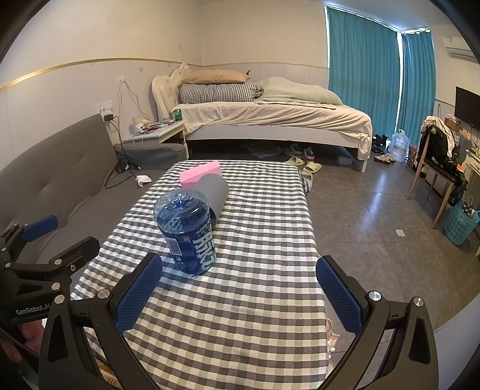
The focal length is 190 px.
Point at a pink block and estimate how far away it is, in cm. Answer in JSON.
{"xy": [189, 178], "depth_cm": 40.6}
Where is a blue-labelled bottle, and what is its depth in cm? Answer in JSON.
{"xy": [182, 211], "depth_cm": 20.8}
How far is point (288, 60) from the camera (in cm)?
232.0
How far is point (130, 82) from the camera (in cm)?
115.5
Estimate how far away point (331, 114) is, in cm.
139.5
